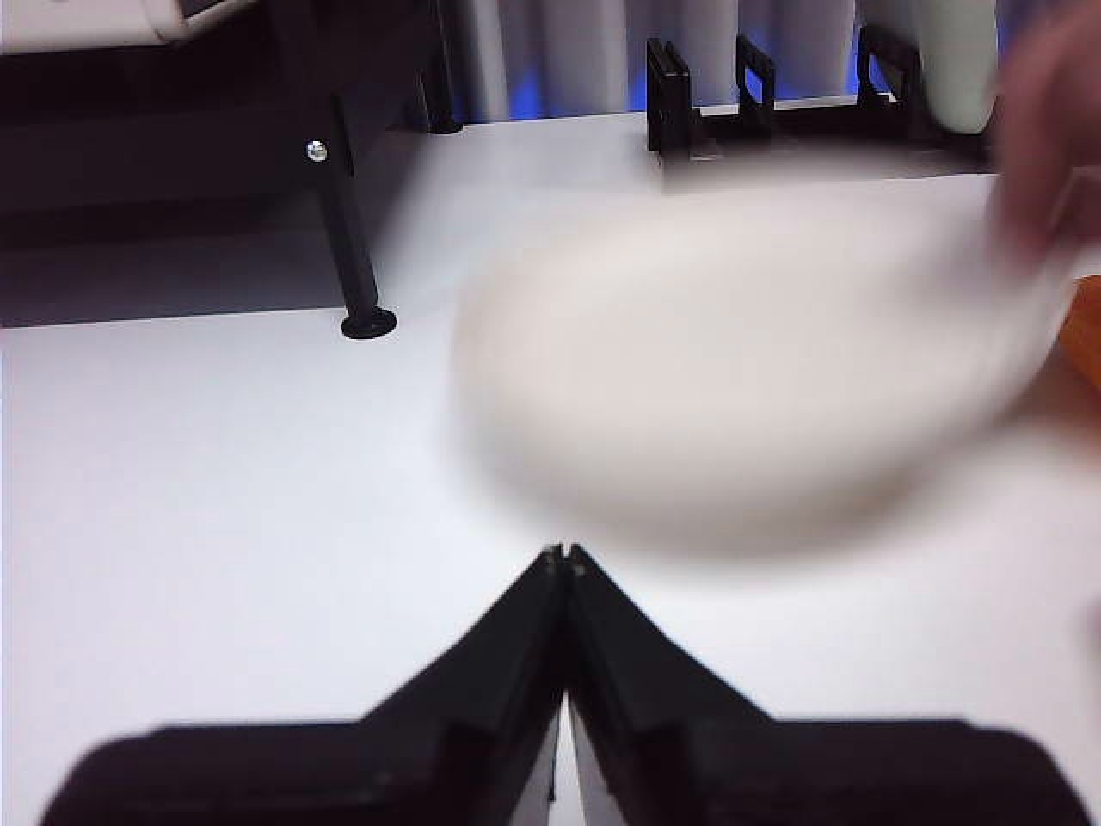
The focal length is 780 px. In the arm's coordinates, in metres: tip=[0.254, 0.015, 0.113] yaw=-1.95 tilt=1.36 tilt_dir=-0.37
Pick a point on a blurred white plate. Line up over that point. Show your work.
Blurred white plate: pixel (750, 388)
Going straight down, the gripper lands: below the image
Gap right in the image ≈ 0.077 m
Gap up in the image ≈ 0.193 m
Image right, in the arm's axes = (cos(yaw), sin(yaw)) = (cos(-1.95), sin(-1.95)) = (-0.370, -0.929)
Image up, in the arm's axes = (-sin(yaw), cos(yaw)) = (0.929, -0.370)
Move = gap right * image right + gap up * image up = 0.077 * (-0.370, -0.929) + 0.193 * (0.929, -0.370) = (0.151, -0.143) m
Target = tip + move = (0.254, 0.015) + (0.151, -0.143) = (0.405, -0.128) m
Length of the move = sqrt(0.151^2 + (-0.143)^2) = 0.208 m
Lined up before moving (within 0.02 m)? 0.208 >= 0.02, so no
